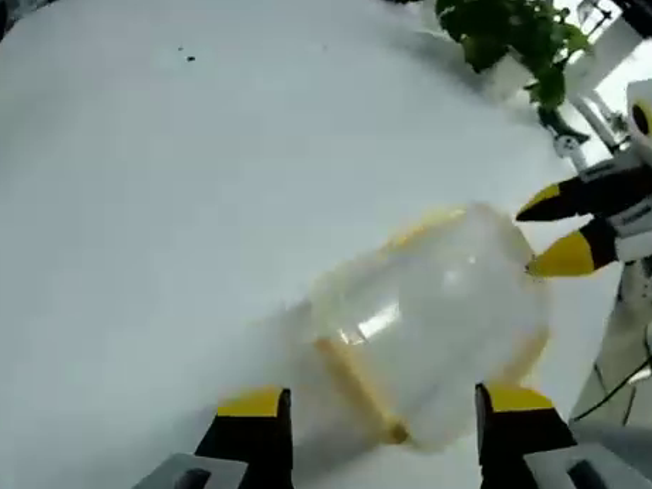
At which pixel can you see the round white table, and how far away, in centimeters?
[150,192], 20.7 centimeters

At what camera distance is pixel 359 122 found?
32.1 cm

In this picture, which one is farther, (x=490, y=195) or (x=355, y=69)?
(x=355, y=69)

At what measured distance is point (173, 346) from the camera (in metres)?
0.167

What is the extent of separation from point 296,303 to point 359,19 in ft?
1.964

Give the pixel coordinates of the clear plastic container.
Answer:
[426, 320]

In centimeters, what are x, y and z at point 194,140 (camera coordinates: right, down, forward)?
(-12.2, -9.2, 24.1)

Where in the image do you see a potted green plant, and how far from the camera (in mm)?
(511,23), 361 mm

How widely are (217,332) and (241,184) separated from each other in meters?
0.118

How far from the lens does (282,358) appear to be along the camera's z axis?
185 millimetres

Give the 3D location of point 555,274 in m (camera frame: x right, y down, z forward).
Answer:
(0.149, 0.020, 0.155)

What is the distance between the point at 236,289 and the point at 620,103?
5.901 meters

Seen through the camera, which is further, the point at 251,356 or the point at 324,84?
the point at 324,84

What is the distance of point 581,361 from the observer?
0.874ft

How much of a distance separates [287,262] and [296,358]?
0.069 meters

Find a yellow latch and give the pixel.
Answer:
(359, 395)

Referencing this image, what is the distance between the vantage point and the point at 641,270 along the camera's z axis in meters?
2.161

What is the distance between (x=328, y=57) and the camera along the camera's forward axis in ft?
1.224

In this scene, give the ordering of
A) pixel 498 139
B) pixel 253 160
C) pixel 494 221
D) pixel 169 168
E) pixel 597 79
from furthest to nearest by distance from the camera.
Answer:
pixel 597 79
pixel 498 139
pixel 253 160
pixel 169 168
pixel 494 221

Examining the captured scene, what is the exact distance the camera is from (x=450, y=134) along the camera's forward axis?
374 millimetres

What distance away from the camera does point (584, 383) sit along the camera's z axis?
0.249 metres
